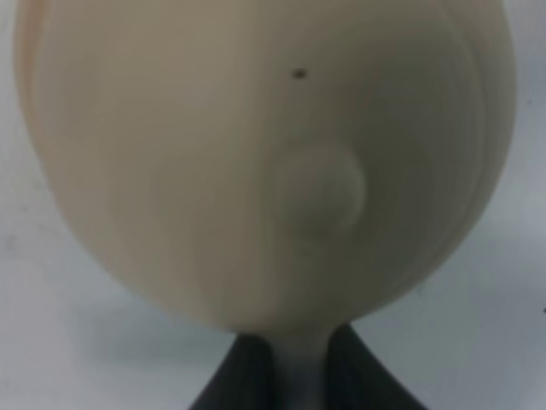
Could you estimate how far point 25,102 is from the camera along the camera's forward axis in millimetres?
122

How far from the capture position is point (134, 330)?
0.541 feet

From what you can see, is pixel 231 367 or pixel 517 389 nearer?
pixel 231 367

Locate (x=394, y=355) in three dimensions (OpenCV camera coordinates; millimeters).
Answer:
(45, 56, 196)

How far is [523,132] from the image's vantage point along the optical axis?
16.7 centimetres

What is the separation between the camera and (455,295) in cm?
19.0

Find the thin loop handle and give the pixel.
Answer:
(299, 363)

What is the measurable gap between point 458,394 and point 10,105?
191 millimetres

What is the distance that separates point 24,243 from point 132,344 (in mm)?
47

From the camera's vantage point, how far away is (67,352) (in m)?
0.16

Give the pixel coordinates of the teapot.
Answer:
[256, 153]

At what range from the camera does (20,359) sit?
16.0cm

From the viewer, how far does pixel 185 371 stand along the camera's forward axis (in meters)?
0.18

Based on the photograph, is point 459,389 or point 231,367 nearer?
point 231,367

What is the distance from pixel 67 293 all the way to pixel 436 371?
139mm

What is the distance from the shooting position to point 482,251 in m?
0.18

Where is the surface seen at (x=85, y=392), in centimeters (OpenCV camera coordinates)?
(-6.1, 6.1, 17.1)

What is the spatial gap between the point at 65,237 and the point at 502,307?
15.6 cm

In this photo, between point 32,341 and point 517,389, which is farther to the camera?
point 517,389
